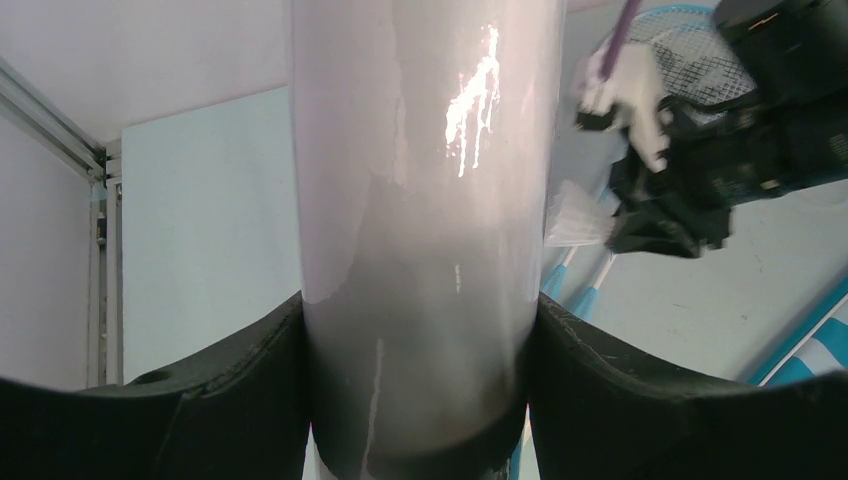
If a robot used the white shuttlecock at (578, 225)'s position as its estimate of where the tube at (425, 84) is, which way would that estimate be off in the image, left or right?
right
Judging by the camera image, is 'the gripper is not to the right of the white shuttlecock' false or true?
true
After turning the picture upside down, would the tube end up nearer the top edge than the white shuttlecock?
no
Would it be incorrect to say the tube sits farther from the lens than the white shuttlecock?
yes
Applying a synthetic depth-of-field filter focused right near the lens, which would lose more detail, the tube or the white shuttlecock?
the white shuttlecock
